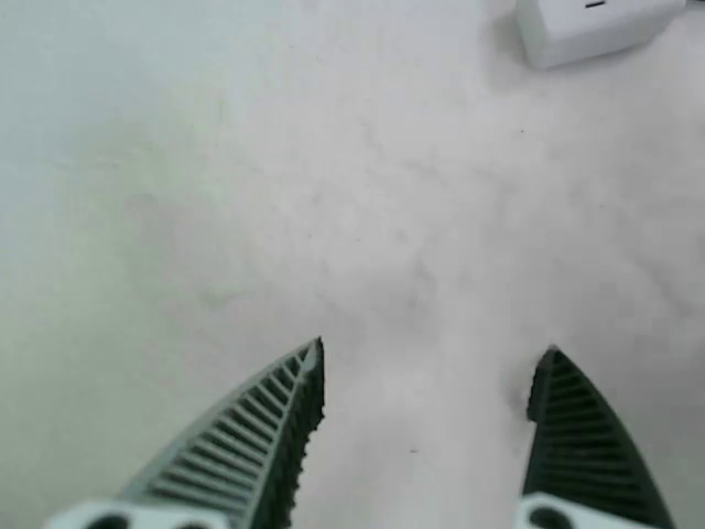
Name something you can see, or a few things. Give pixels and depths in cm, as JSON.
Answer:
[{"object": "white block", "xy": [596, 24], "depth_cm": 16.6}]

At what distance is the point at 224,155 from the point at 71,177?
66mm

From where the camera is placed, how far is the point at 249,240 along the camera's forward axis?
191 mm

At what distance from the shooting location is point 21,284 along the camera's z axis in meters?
0.201

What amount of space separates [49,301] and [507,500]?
0.185 metres

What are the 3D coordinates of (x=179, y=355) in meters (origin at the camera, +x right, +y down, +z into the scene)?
(-0.065, 0.034, 0.187)

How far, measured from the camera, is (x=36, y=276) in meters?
0.201

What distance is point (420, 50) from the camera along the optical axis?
0.637 ft

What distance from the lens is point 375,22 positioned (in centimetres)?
19.9

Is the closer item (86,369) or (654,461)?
(654,461)

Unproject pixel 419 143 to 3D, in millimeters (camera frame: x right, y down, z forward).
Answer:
(25, -46, 188)

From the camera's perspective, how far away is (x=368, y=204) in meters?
0.187

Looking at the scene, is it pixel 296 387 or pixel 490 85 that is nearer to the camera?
pixel 296 387

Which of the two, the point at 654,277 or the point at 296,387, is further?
the point at 654,277

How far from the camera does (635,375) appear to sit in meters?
0.164

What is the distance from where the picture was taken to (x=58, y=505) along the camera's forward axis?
0.183m

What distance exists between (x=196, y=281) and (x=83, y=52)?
0.117 metres

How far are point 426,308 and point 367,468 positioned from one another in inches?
2.32
